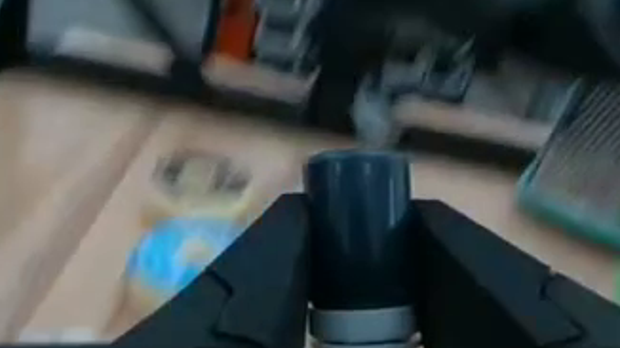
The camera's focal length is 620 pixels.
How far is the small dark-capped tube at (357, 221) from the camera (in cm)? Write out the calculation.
Actual size: about 2.4 cm
Edge pixels: (357, 153), (357, 309)
Size in the image = 309 - 153 = 156 px
Depth = focal length * actual size / size in the image = 620 * 2.4 / 156 = 9.5 cm
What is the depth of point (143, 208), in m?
0.481
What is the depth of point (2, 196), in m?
0.456
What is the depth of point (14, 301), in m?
0.359
